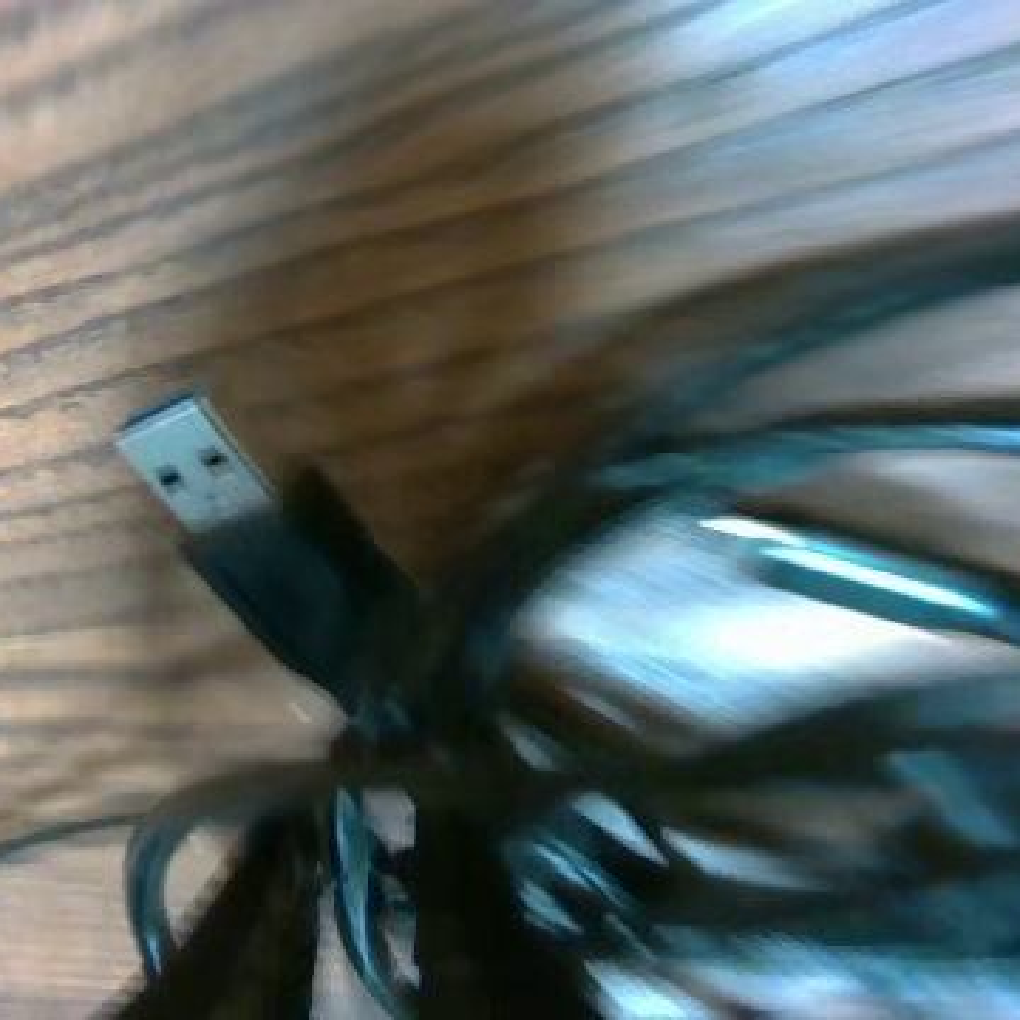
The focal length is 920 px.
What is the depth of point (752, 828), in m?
0.12
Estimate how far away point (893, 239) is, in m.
0.09
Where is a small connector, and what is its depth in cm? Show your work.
Pixel: (177, 440)
Edges: (151, 410), (234, 521)
Size in pixels = √((234 - 151)² + (521 - 410)²) = 139 px
Actual size ≈ 1.7 cm
Depth = focal length · actual size / size in pixels = 920 · 1.7 / 139 = 11.3 cm
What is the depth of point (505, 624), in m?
0.12
